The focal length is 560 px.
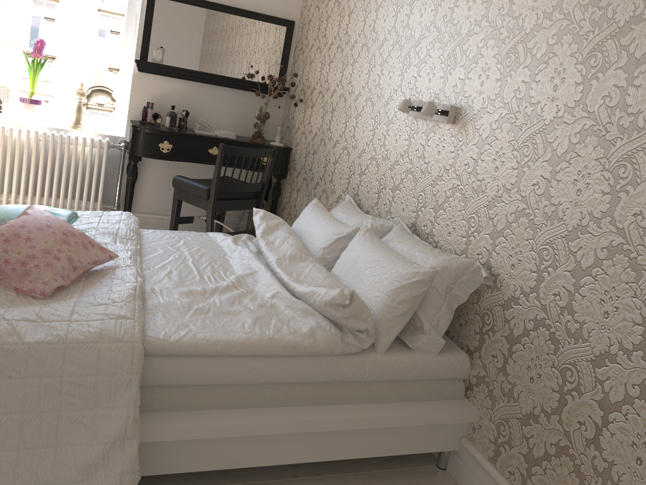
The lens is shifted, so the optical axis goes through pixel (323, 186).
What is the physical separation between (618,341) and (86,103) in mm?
3740

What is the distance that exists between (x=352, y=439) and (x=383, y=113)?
155cm

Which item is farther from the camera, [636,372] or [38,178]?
[38,178]

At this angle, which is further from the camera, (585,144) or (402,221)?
(402,221)

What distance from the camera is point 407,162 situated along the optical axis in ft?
8.15

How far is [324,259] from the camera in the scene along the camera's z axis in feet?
7.80

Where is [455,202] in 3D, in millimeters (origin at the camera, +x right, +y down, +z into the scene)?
(504, 61, 2124)

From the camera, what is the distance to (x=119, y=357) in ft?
4.64

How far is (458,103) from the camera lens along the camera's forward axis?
2175mm

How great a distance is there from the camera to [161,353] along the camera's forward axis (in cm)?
153

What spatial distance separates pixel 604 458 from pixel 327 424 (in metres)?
0.74

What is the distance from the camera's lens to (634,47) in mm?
1466

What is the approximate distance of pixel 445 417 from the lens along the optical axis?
1817mm

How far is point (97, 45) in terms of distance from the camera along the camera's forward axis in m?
3.73

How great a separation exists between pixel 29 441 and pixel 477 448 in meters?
1.35

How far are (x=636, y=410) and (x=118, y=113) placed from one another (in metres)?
3.74

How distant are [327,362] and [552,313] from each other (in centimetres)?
68

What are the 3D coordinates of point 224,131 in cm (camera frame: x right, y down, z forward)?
(-72, -40, 404)

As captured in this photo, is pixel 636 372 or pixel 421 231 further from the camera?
pixel 421 231

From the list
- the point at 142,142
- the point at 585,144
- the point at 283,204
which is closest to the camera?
the point at 585,144

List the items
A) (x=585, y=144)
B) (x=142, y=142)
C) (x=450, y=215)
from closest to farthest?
(x=585, y=144), (x=450, y=215), (x=142, y=142)

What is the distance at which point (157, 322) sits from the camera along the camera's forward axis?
162 cm

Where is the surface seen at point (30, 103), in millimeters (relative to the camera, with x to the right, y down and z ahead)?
(-1952, -554, 3716)
